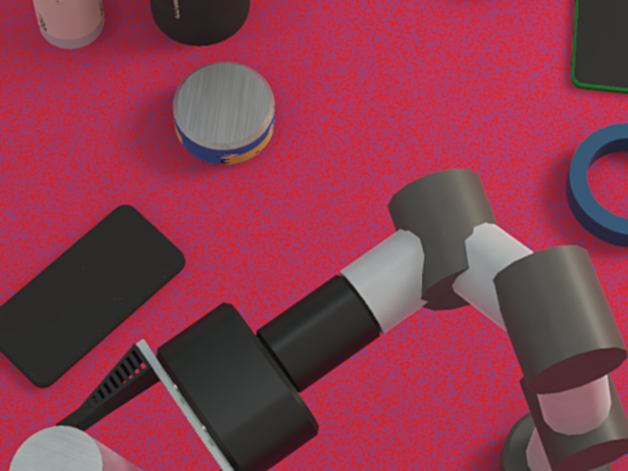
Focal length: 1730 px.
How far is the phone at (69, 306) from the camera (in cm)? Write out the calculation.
Real size ≈ 16.1 cm
Opposite edges: (10, 360), (157, 229)
Apparent size = √((157 − 10)² + (360 − 229)²) = 197 px
Depth = focal length × real size / apparent size = 1730 × 16.1 / 197 = 141.4 cm
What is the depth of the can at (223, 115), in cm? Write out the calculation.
Real size ≈ 8.8 cm
Opposite edges: (223, 62), (223, 164)
Apparent size = 164 − 62 = 102 px
Depth = focal length × real size / apparent size = 1730 × 8.8 / 102 = 149.3 cm
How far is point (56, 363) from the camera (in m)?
1.366
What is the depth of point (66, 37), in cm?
148.5
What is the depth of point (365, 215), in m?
1.436
